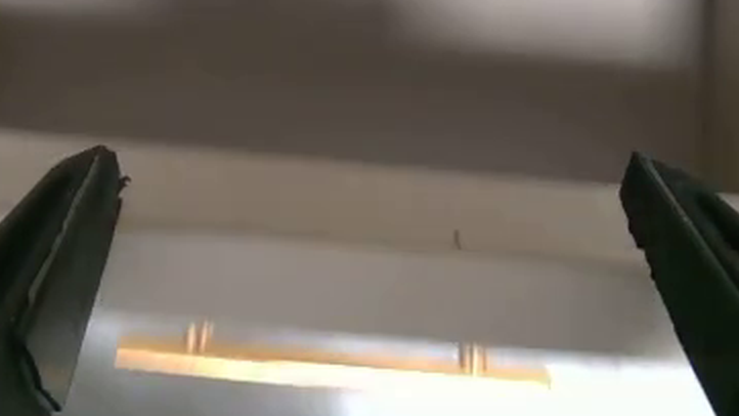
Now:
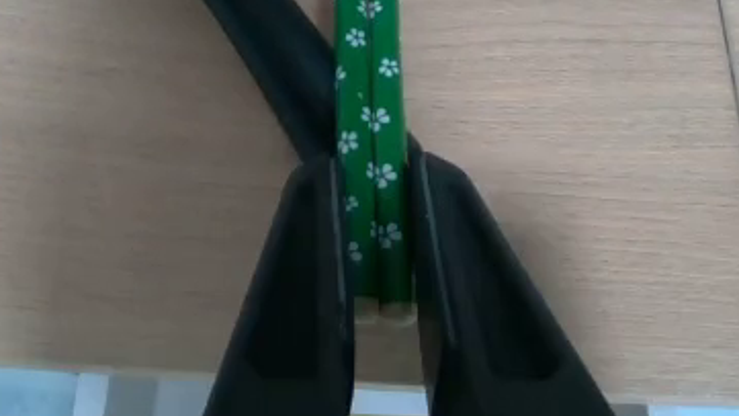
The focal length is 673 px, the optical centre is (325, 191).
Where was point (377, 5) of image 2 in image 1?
out of view
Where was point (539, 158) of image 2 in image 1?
out of view
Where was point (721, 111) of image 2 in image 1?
out of view
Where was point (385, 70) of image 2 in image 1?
out of view
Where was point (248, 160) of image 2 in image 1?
out of view
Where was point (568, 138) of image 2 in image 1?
out of view
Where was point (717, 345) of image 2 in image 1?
out of view
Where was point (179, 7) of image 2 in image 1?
out of view
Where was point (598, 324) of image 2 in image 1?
out of view
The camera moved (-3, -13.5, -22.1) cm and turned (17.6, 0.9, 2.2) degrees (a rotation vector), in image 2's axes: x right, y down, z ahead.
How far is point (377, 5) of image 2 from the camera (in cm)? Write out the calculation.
Same point in image 1: out of view, so can't triangulate
Estimated depth ≈ 15.3 cm
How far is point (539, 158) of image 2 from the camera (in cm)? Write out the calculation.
Same point in image 1: out of view, so can't triangulate
Estimated depth ≈ 15.9 cm
